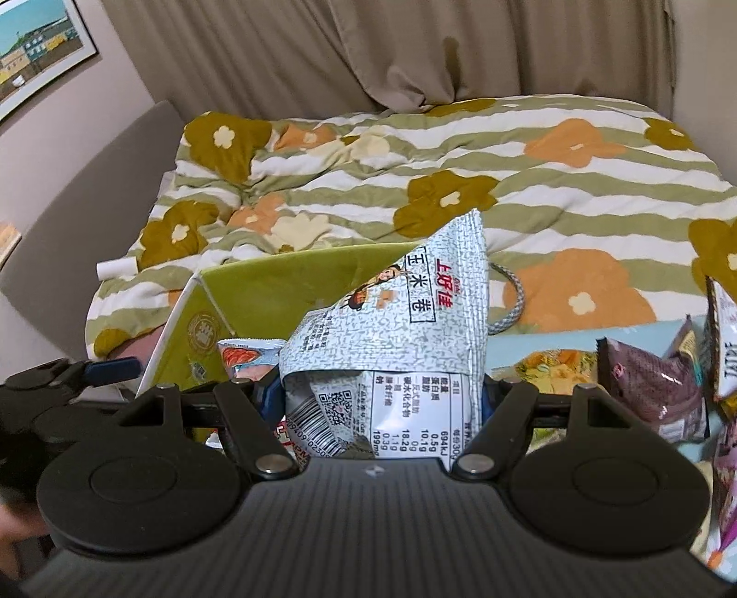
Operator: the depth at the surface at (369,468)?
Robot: It's roughly 0.056 m from the lens.
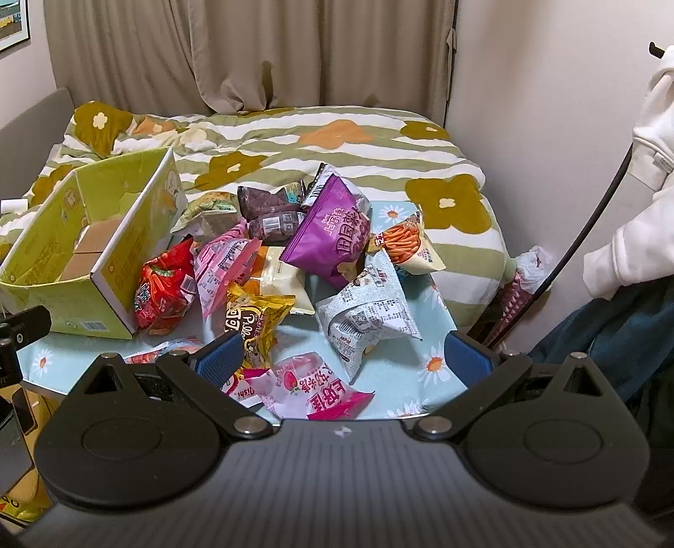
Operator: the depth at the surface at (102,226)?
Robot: It's roughly 0.483 m from the lens.
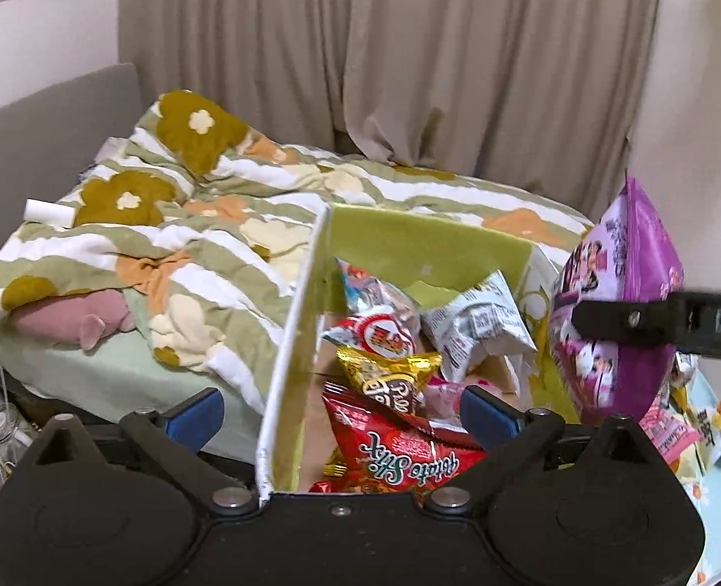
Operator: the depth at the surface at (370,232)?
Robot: It's roughly 0.379 m from the lens.
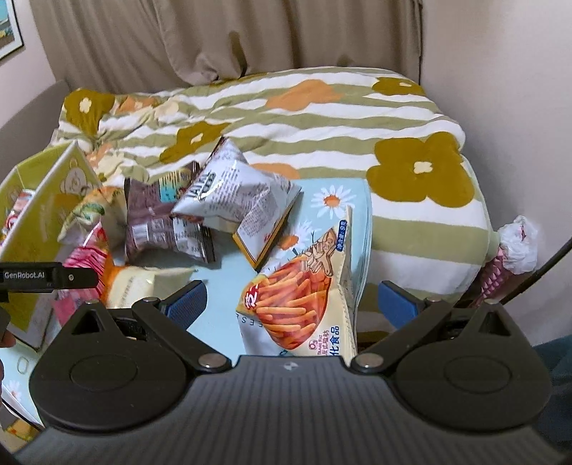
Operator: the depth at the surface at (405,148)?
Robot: It's roughly 0.609 m from the lens.
